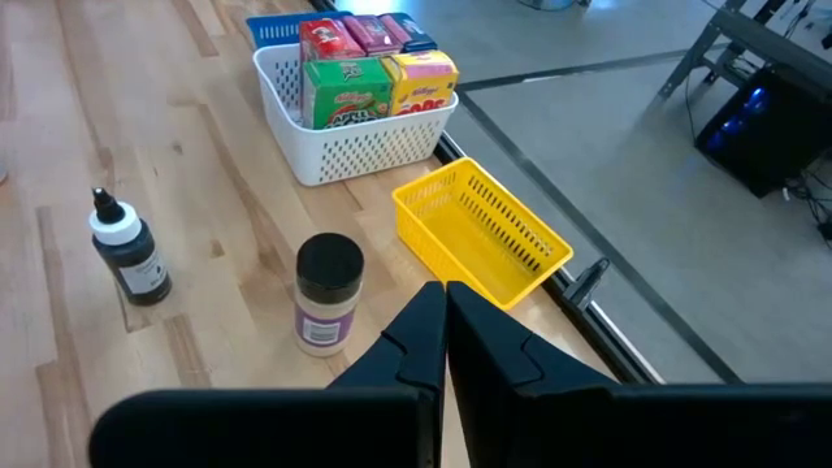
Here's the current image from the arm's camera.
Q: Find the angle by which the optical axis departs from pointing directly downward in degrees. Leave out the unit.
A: 40
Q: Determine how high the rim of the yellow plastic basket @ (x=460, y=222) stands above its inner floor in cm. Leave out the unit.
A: 5.5
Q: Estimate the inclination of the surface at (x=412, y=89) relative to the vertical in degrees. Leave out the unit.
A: 1
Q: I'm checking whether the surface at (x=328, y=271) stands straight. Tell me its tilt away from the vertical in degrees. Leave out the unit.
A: 88
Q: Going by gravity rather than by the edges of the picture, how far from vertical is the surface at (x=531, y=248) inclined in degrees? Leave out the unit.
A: 9
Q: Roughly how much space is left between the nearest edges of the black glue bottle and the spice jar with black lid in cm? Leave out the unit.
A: 10.6
